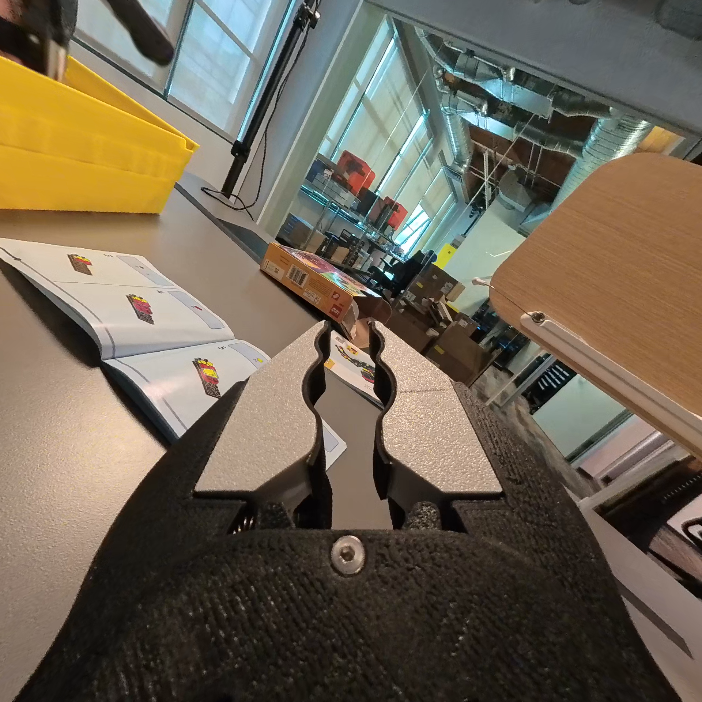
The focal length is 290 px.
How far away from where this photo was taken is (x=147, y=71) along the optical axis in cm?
221.1

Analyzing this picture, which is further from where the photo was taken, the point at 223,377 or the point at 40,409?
the point at 223,377

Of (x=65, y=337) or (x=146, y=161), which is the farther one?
(x=146, y=161)

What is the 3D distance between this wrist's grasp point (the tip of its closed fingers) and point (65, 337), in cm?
16.6

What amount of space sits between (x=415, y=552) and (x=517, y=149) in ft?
19.55

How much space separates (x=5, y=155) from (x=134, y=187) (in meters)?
0.12

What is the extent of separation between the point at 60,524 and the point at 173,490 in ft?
0.29

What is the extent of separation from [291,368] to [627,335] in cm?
34.7

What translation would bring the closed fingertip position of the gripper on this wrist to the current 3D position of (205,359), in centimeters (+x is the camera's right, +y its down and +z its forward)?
(-10.2, 2.0, 5.4)

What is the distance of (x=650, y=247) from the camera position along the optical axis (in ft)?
0.98

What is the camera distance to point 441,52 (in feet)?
10.12

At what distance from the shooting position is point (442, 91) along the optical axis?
12.290ft

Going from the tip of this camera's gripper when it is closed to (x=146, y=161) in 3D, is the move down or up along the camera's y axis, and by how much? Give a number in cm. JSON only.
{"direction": "up", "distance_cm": 18.9}

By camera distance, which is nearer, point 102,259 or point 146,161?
point 102,259

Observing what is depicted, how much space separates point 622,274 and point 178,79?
11.171 feet

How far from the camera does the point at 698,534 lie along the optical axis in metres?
2.10

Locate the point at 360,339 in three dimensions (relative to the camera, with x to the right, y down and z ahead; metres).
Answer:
(0.014, -0.016, 0.427)

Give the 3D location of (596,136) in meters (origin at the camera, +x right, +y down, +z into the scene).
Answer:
(2.481, -2.174, 2.980)

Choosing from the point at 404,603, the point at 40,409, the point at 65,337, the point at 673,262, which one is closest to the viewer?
the point at 404,603

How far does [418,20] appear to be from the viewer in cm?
249.1

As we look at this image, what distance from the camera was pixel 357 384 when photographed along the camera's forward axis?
1.064ft

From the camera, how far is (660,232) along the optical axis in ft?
0.98

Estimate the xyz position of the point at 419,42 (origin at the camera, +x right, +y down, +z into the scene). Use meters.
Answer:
(0.842, -3.788, 3.617)

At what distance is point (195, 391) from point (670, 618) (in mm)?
525

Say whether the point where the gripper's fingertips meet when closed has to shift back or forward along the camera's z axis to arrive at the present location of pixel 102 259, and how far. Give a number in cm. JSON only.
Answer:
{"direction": "forward", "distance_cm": 9.0}

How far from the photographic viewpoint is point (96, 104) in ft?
0.77

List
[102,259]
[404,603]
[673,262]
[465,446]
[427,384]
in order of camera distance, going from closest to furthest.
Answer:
[404,603]
[465,446]
[427,384]
[102,259]
[673,262]
